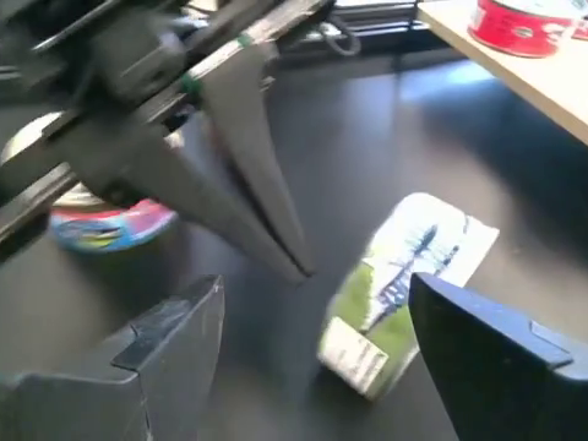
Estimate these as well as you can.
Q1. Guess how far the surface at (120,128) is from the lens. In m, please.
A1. The depth is 0.118 m.

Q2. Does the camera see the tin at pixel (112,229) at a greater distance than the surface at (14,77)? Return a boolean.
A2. false

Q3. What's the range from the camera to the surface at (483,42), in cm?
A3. Close to 34.5 cm.

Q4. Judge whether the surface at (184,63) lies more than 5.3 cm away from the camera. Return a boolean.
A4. true

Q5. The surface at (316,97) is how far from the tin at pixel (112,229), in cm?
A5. ~21.7 cm

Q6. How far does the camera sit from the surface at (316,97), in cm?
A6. It's 35.4 cm away.

